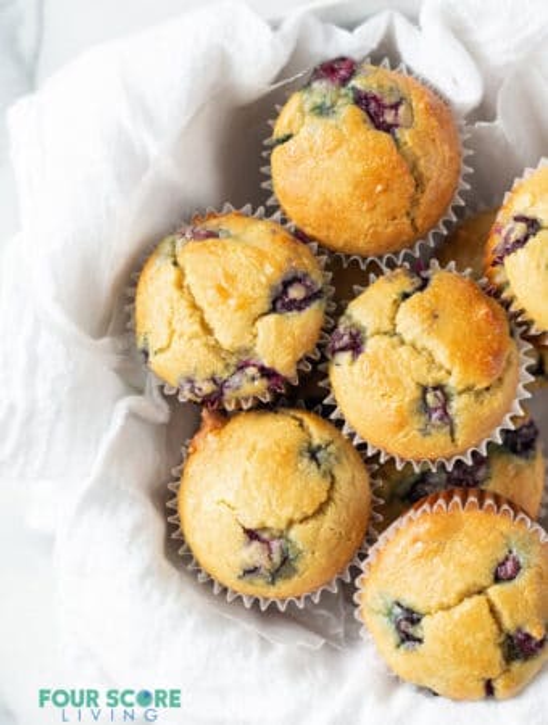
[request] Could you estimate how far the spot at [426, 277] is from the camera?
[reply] 62.0 centimetres
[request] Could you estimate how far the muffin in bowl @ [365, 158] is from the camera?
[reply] 61.7 centimetres
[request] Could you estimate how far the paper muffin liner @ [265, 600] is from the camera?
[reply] 64.5 centimetres
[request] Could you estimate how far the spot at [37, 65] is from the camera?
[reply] 76.6 centimetres
